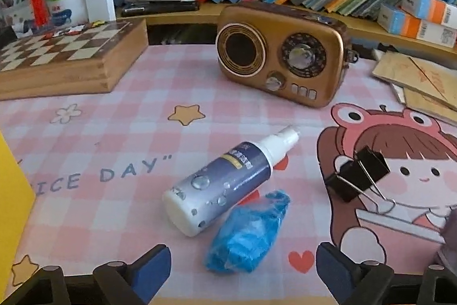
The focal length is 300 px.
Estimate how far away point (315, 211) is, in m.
0.205
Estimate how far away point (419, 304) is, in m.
0.065
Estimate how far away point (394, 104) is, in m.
0.314
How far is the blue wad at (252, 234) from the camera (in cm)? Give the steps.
Physical span ≈ 3.0 cm
Edges: (226, 217), (271, 247)
Apparent span = √((271 − 226)² + (247 − 217)²) = 54 px
Depth = focal length × physical span / apparent span = 300 × 3.0 / 54 = 16.7 cm
